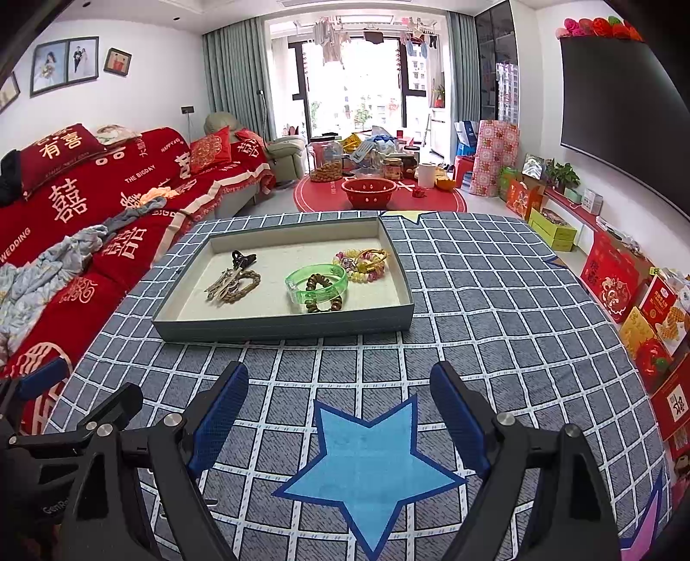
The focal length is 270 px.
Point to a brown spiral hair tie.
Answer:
(336,304)

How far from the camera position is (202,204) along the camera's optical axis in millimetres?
1225

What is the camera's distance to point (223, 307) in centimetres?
30.8

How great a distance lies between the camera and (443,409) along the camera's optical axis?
0.088 meters

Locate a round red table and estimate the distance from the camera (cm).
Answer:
[321,196], 96.9 cm

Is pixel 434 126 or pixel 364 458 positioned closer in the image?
pixel 364 458

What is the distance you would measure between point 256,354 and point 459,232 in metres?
0.382

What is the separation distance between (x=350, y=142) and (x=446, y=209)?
893 millimetres

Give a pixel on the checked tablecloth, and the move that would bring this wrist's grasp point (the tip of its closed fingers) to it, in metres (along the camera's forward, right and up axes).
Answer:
(496, 311), offset (0.140, 0.184, 0.017)

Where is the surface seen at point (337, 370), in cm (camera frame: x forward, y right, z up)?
(23.2, 0.0, -6.7)

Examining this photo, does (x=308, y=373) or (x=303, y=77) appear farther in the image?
(x=303, y=77)

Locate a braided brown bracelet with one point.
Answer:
[244, 283]

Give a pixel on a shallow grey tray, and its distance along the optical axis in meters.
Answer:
(280, 324), 0.250 meters

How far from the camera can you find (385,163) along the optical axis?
3.470 ft

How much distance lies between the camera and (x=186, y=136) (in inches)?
82.99

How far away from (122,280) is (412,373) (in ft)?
3.229

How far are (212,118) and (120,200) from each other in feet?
4.848

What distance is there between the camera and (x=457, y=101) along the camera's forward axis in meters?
2.343

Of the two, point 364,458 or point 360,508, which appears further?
point 364,458

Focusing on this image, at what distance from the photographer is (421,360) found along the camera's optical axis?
0.764 ft

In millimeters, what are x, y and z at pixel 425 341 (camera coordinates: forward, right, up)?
(251, 87, -46)

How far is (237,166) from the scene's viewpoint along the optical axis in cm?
172.7
